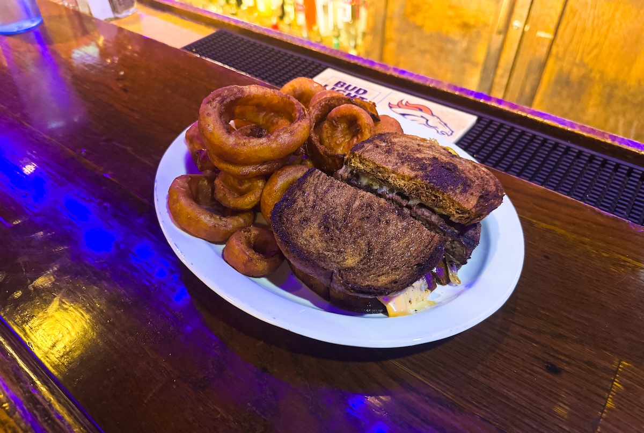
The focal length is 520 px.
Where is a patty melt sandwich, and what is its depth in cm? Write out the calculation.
Pixel: (384, 223)
Opposite edges: (286, 256), (498, 183)
Size in the image = √((498 - 286)² + (256 - 183)²) = 224 px
Actual size ≈ 17.7 cm
Distance from the camera = focal length · actual size / size in the image = 520 · 17.7 / 224 = 41.1 cm
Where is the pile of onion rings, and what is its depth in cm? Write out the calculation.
Pixel: (263, 160)
Opposite edges: (187, 232), (340, 93)
Size in the image = √((340 - 187)² + (232 - 93)²) = 207 px
Actual size ≈ 17.5 cm
Distance from the camera = focal length · actual size / size in the image = 520 · 17.5 / 207 = 44.0 cm
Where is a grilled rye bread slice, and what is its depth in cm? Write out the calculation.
Pixel: (351, 237)
Opposite edges: (273, 207), (432, 268)
Size in the image = √((432 - 273)² + (268 - 207)²) = 170 px
Actual size ≈ 13.1 cm
Distance from the camera = focal length · actual size / size in the image = 520 · 13.1 / 170 = 40.1 cm
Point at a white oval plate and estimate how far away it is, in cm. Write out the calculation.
Pixel: (329, 319)
Opposite edges: (175, 252), (505, 298)
Size in the image = √((505 - 175)² + (298 - 252)²) = 333 px
Actual size ≈ 24.8 cm
Distance from the camera = focal length · actual size / size in the image = 520 · 24.8 / 333 = 38.7 cm
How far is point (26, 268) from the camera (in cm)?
45.1
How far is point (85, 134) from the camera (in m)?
0.61
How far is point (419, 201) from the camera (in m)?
0.43
